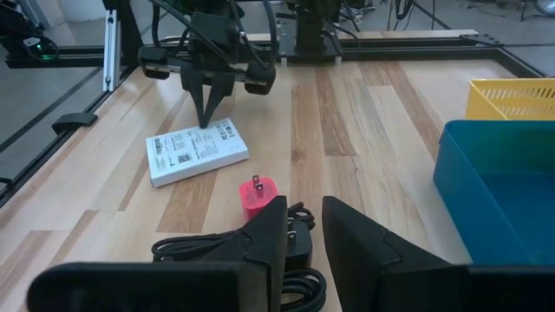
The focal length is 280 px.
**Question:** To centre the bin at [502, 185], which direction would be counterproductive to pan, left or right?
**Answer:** left

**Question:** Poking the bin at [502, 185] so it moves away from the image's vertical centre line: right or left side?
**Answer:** left

